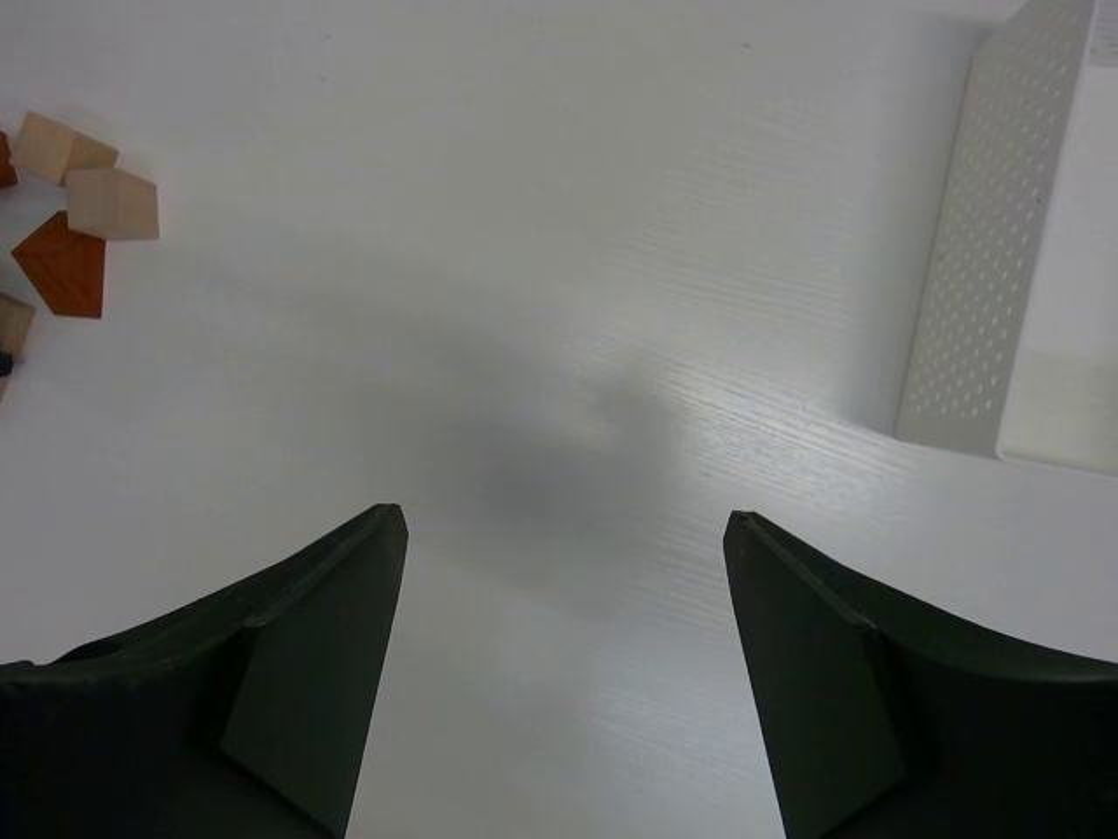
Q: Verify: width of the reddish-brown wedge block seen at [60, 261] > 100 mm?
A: No
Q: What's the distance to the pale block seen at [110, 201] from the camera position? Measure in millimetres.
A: Its depth is about 350 mm.
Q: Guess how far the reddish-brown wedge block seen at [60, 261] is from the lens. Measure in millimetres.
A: Around 360 mm.
